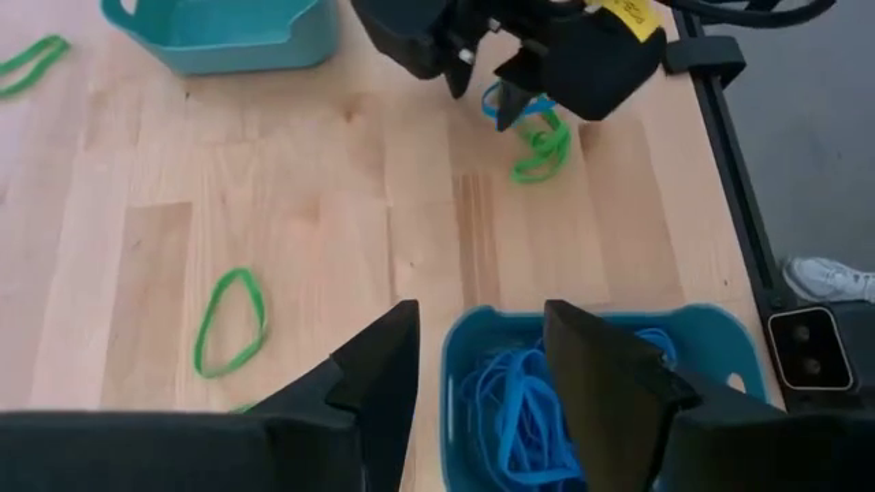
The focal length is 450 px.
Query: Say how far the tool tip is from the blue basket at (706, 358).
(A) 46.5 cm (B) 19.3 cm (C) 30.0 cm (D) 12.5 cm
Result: (B)
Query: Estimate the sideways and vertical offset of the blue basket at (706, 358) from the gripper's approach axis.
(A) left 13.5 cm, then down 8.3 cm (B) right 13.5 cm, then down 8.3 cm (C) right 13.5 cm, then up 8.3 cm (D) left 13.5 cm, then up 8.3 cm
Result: (B)
